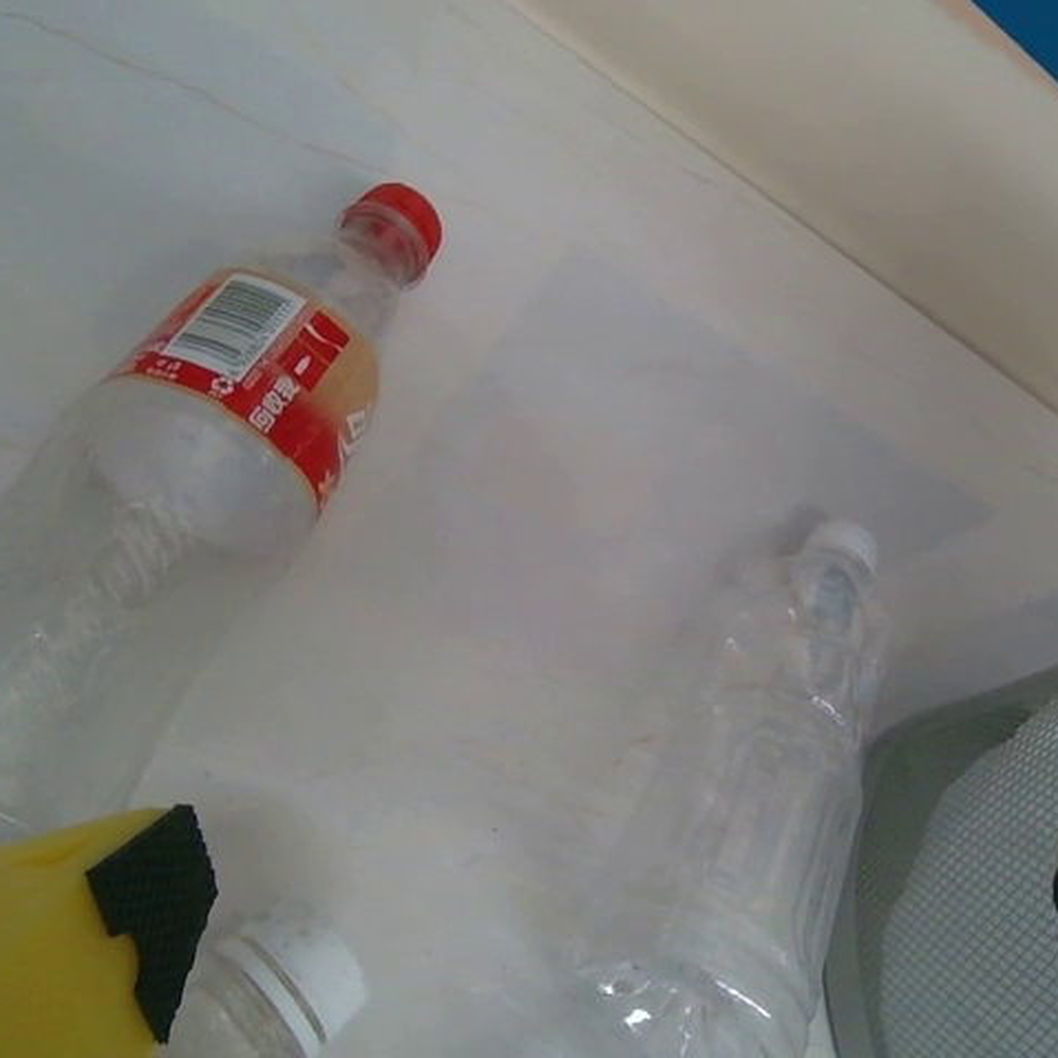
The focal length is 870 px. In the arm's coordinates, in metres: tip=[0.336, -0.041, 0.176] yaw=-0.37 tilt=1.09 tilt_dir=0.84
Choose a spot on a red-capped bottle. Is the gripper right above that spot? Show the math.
Red-capped bottle: at (239, 420)
Spot straight below the gripper: (316, 936)
Offset right in the picture ~ -0.040 m
Offset up in the picture ~ 0.106 m
Picture right, in the arm's axes = (cos(yaw), sin(yaw)) = (cos(-0.37), sin(-0.37)) = (0.932, -0.362)
Picture up, in the arm's axes = (-sin(yaw), cos(yaw)) = (0.362, 0.932)
Move = offset right * picture right + offset up * picture up = -0.040 * (0.932, -0.362) + 0.106 * (0.362, 0.932) = (0.001, 0.113) m
Goal = tip + move = (0.336, -0.041) + (0.001, 0.113) = (0.337, 0.072) m
Distance to move = sqrt(0.001**2 + 0.113**2) = 0.113 m
Lined up (within 0.02 m)? 0.113 >= 0.02, so no
